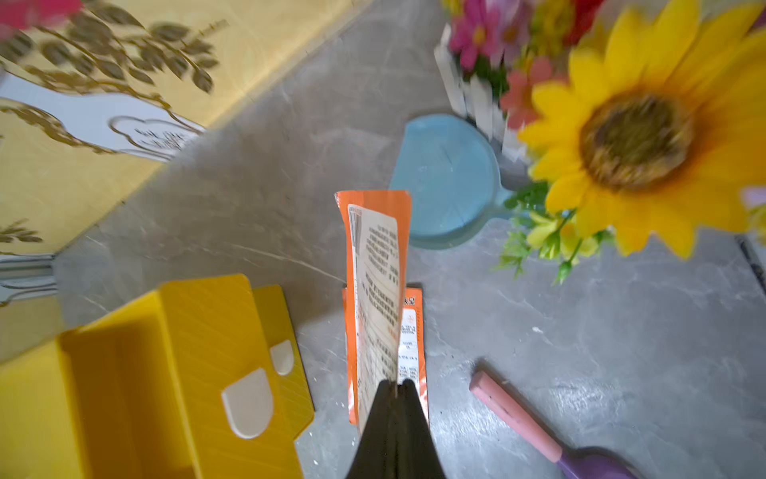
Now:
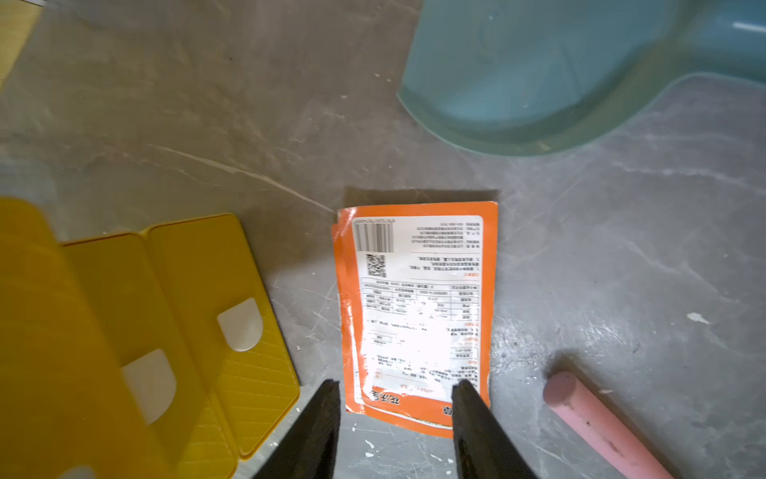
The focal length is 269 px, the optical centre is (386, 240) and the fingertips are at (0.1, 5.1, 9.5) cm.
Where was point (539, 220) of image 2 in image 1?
[454, 281]
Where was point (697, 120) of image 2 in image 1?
[512, 233]
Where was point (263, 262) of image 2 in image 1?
[295, 317]
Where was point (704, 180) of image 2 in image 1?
[522, 259]
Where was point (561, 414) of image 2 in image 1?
[477, 394]
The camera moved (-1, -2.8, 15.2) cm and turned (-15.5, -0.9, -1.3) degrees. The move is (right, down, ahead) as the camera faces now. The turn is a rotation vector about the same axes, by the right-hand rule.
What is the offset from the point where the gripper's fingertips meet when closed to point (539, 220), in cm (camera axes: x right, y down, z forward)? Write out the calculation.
Same point in image 1: (454, 281)
Lens distortion: small
Corrected for the turn = (454, 281) rotated by (15.5, 0.9, 1.3) degrees = (458, 209)
Disparity in x = 458 - 539 = -81 px
Pixels from centre = 458 - 386 = 72 px
Depth = (focal length × move right - pixels from centre × move ahead) / disparity = (269 × (-1) - 72 × 15.2) / (-81) = (-269 - 1094.4) / (-81) = -1363.4 / (-81) = 16.8 cm
Right of the camera = (x - centre x) × depth / focal length = (539 - 386) × 16.8 / 269 = 9.6 cm
Down from the camera = (y - centre y) × depth / focal length = (220 - 240) × 16.8 / 269 = -1.2 cm
Offset = (right, down, depth) - fingertips = (9.6, -1.2, 16.8) - (0.1, 5.1, 9.5) = (9.5, -6.3, 7.3) cm
Between the fingers? no
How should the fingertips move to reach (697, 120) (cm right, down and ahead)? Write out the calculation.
Same point in image 1: (512, 233)
Lens distortion: small
Corrected for the turn = (512, 233) rotated by (15.5, 0.9, 1.3) degrees = (524, 161)
Disparity in x = 524 - 697 = -173 px
Pixels from centre = 524 - 386 = 138 px
Depth = (focal length × move right - pixels from centre × move ahead) / disparity = (269 × (-1) - 138 × 15.2) / (-173) = (-269 - 2097.6) / (-173) = -2366.6 / (-173) = 13.7 cm
Right of the camera ≈ 15.9 cm
Down from the camera ≈ -5.7 cm
Offset = (right, down, depth) - fingertips = (15.9, -5.7, 13.7) - (0.1, 5.1, 9.5) = (15.8, -10.8, 4.2) cm
Between the fingers? no
